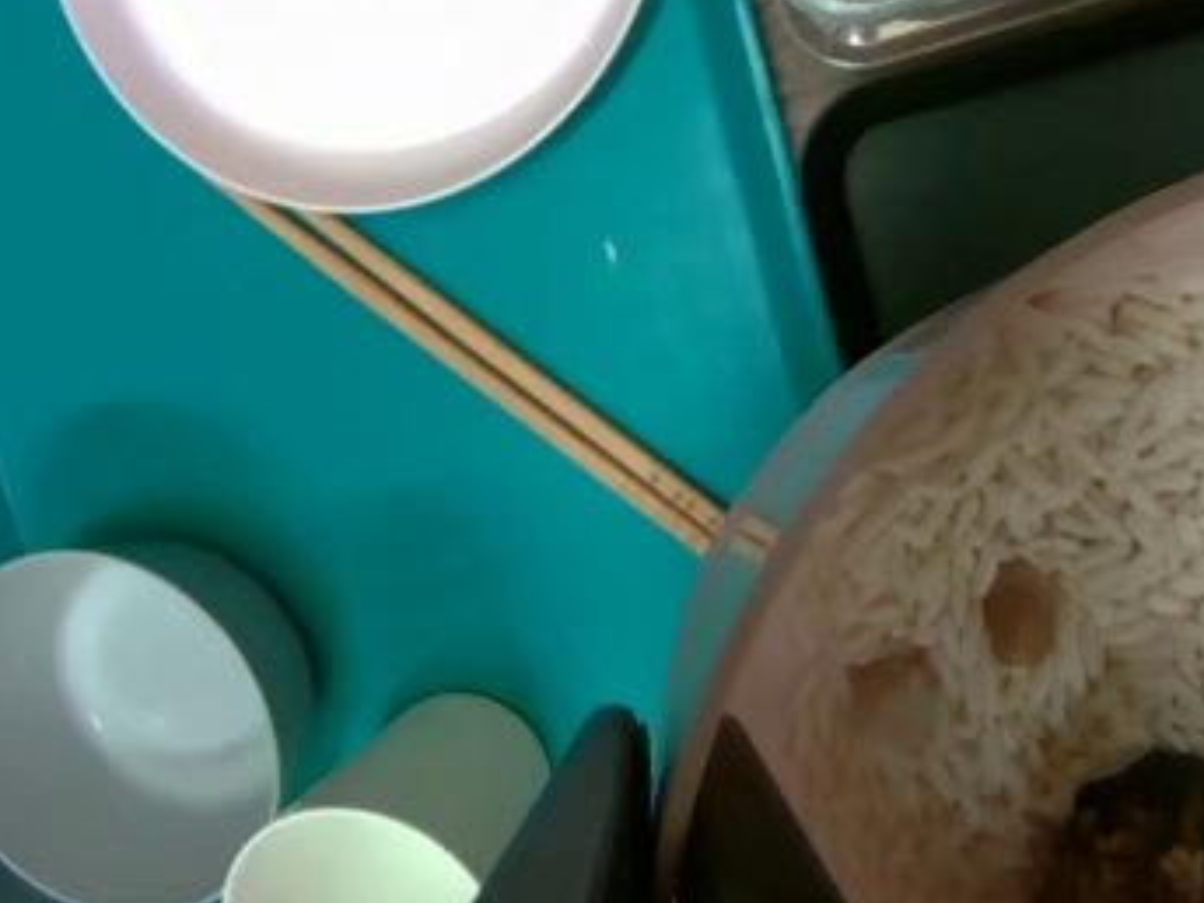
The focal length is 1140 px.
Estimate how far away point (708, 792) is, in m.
0.077
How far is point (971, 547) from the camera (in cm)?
12.9
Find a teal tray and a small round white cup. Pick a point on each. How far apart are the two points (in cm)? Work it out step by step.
Teal tray: at (152, 383), depth ≈ 37.1 cm
Small round white cup: at (120, 663), depth ≈ 38.9 cm
Gap in the image plane ≈ 9.9 cm
Depth gap = 38.9 − 37.1 = 1.8 cm
Distance = √(gap in the image plane² + depth gap²) = √(9.9² + 1.8²) = 10.1 cm
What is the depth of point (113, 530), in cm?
38.4
